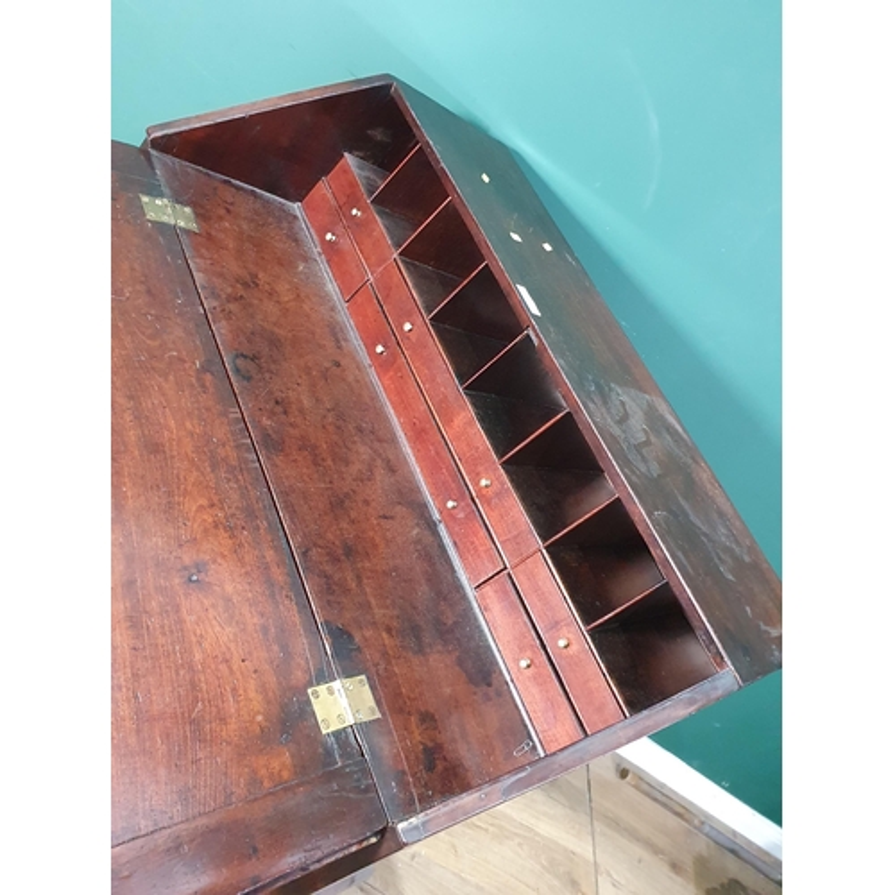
the wooden drawer front at (425,441) end-to-end length: 36.9 cm
Euclidean distance the wooden compartment at (652,650) to the wooden drawer front at (425,441): 35.2 cm
the wooden compartment at (652,650) - width: 11.1 cm
the brass hinge at (342,704) measured width: 5.6 cm
lens-to-brass hinge at (342,704) distance: 92.5 cm
